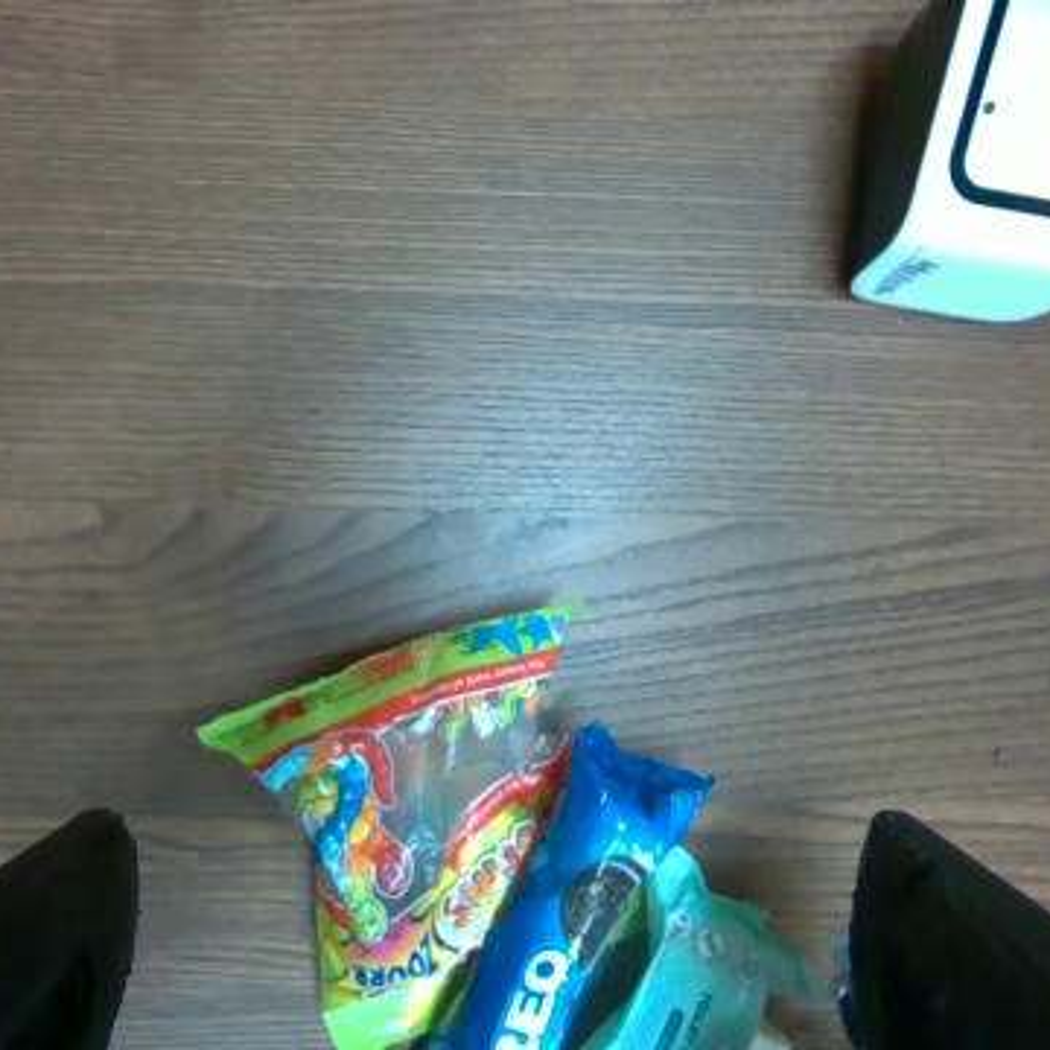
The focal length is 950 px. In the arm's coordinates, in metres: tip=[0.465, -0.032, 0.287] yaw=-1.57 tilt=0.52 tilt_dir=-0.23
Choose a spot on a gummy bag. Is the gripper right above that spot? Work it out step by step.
Gummy bag: at (409, 756)
Where the gripper would land: (385, 653)
Gap right in the picture ≈ 0.008 m
Gap up in the picture ≈ -0.034 m
Picture right, in the arm's axes = (cos(yaw), sin(yaw)) = (cos(-1.57), sin(-1.57)) = (0.001, -1.000)
Picture up, in the arm's axes = (-sin(yaw), cos(yaw)) = (1.000, 0.001)
Move = gap right · picture right + gap up · picture up = 0.008 · (0.001, -1.000) + (-0.034) · (1.000, 0.001) = (-0.034, -0.008) m
Goal = tip + move = (0.465, -0.032) + (-0.034, -0.008) = (0.431, -0.040) m
Distance to move = √((-0.034)² + (-0.008)²) = 0.035 m
Lined up (within 0.02 m)? 0.035 ≥ 0.02, so no
